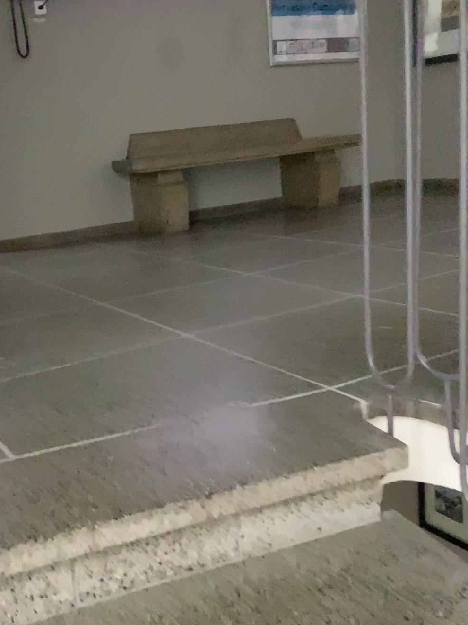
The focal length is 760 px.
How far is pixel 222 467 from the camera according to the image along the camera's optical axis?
140 cm

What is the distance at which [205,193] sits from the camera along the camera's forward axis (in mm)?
5007

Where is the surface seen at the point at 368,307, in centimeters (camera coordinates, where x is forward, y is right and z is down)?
(240, 42, -2)

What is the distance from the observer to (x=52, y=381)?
1981 mm

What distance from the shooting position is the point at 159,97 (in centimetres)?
503

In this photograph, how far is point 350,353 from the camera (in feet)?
6.78

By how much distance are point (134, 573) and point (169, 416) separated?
1.44ft

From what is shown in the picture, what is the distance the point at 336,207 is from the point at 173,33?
1542 millimetres

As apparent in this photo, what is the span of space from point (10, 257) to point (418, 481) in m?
3.30

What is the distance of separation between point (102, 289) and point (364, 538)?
1990 mm

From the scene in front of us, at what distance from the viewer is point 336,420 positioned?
1.59 meters

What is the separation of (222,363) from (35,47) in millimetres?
3275

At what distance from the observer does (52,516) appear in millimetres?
1255

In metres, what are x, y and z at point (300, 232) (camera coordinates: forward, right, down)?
(4.24, 0.37, -0.44)

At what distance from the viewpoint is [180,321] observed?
2.52 meters

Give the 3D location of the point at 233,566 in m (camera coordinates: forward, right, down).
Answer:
(1.36, 0.00, 0.46)

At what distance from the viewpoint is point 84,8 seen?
15.4 ft

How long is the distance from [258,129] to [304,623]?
13.9 ft
